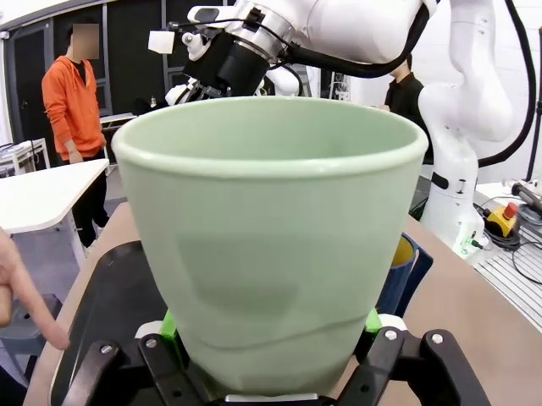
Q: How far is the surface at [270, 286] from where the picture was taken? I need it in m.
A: About 0.064 m from the camera.
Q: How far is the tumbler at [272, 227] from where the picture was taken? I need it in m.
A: About 0.056 m from the camera.
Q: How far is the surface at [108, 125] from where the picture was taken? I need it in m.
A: About 3.531 m from the camera.
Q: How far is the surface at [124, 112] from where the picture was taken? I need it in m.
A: About 3.785 m from the camera.
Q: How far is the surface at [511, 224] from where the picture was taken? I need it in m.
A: About 0.684 m from the camera.
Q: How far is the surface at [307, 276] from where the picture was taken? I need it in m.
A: About 0.063 m from the camera.
